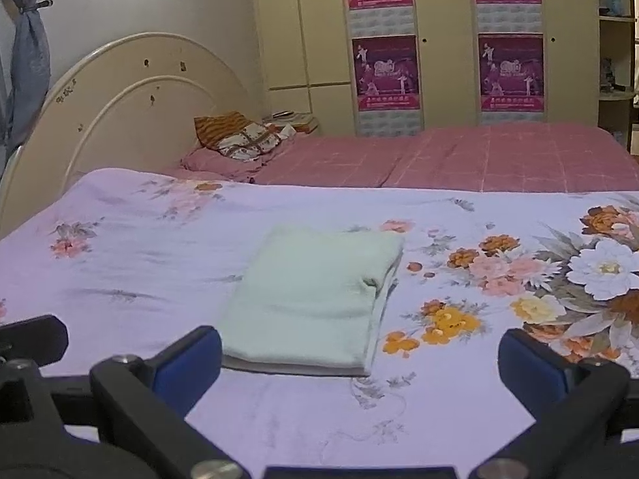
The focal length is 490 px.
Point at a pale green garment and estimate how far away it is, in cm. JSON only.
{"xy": [312, 305], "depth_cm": 55.8}
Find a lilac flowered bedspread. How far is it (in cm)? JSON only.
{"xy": [638, 304], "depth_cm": 52.0}
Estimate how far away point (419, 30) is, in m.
2.702
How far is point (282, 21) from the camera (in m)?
2.833
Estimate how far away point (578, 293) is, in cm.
56.5
